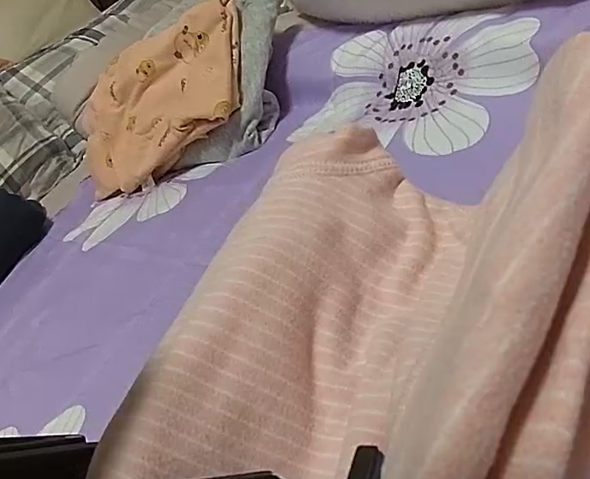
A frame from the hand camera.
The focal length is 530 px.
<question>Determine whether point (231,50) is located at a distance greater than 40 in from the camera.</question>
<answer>no</answer>
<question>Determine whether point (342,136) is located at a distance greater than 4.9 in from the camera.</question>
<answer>yes</answer>
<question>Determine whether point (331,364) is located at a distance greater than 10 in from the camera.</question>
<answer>no</answer>
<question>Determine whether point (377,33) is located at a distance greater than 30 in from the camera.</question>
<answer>no</answer>
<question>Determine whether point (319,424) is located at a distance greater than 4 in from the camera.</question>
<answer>yes</answer>
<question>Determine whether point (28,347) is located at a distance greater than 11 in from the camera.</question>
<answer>yes</answer>
